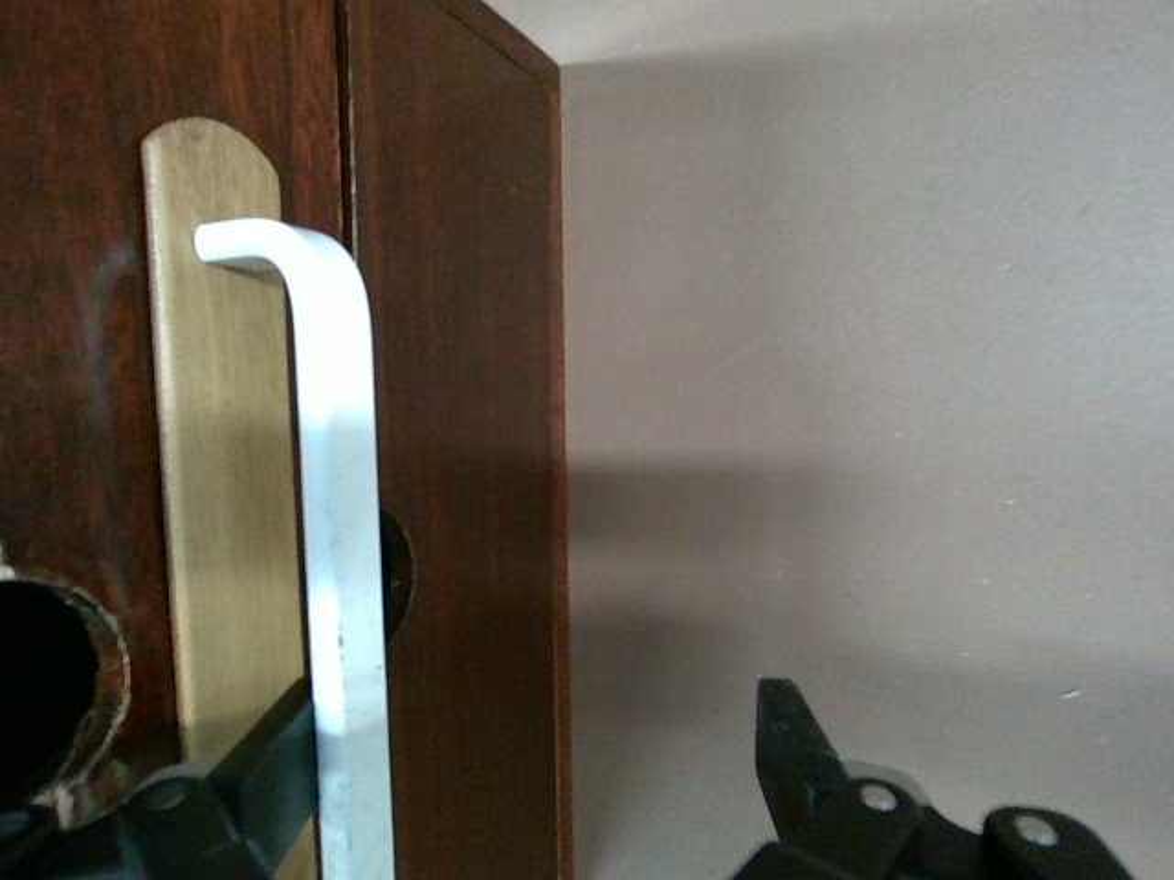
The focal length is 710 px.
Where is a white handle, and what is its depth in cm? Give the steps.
Location: (323, 283)
Edge pixels: (270, 220), (392, 818)
Apparent size = √((392 − 270)² + (818 − 220)²) = 610 px
True size ≈ 11.6 cm
Distance from the camera = focal length × true size / apparent size = 710 × 11.6 / 610 = 13.5 cm
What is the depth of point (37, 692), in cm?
11.9
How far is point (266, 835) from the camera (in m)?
0.118
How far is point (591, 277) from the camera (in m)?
0.276
